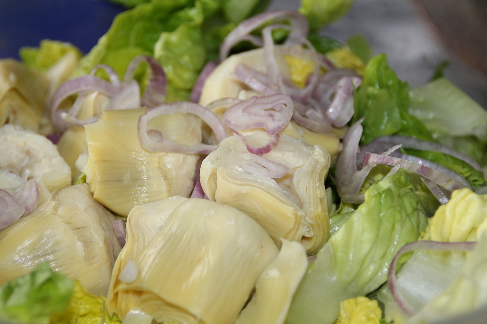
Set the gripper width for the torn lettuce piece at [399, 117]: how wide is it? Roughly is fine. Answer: 36 mm
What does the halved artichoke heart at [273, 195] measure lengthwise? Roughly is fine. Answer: 43 mm
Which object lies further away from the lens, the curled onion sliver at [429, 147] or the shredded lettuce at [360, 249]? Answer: the curled onion sliver
